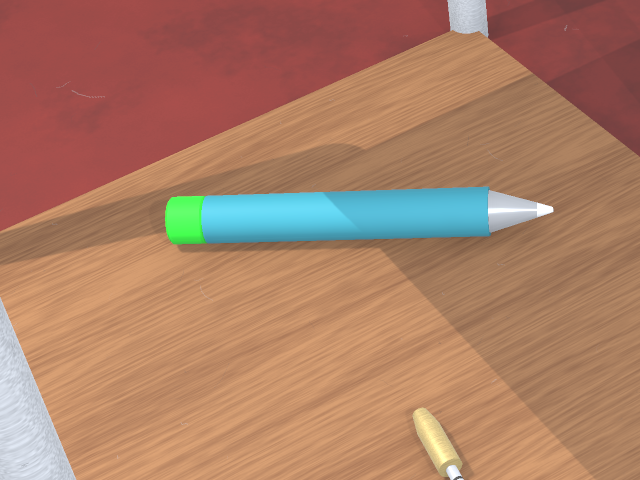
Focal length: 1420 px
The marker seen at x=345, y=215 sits 51.1 centimeters from the camera.
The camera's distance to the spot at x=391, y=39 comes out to 62.9 centimeters.
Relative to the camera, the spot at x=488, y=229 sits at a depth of 50.5 centimeters.
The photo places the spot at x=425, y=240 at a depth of 51.7 centimeters.
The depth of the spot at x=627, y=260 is 49.4 centimeters.
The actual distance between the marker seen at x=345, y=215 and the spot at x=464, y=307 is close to 5.6 centimeters.
